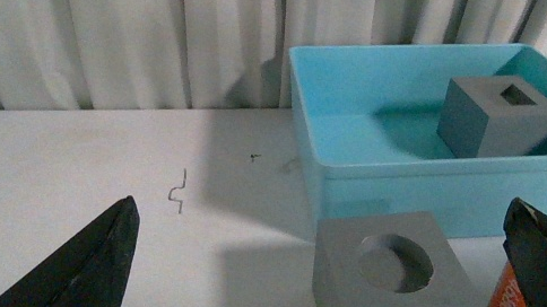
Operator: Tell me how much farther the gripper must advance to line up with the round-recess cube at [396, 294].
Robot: Around 4.4 in.
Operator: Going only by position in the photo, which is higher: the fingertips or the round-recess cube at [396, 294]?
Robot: The fingertips.
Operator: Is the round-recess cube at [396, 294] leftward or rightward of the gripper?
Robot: Right.
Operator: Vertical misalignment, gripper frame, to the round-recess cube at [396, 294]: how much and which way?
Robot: 7.0 in down.
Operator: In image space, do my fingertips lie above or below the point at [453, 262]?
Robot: Above.
